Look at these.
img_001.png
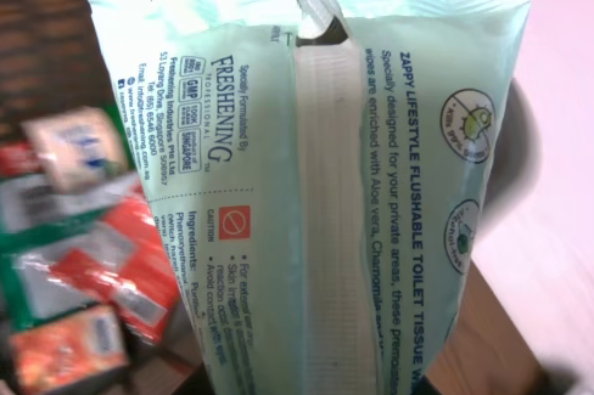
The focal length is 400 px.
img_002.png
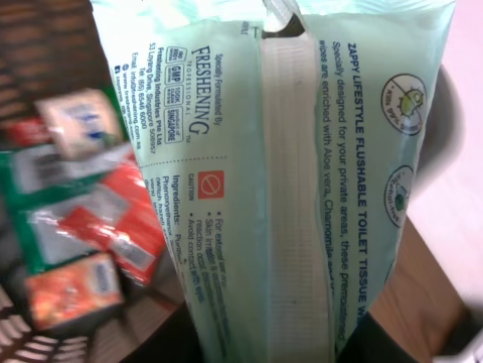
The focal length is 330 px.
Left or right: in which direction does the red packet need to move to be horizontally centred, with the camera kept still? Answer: right
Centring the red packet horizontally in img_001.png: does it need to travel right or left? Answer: right
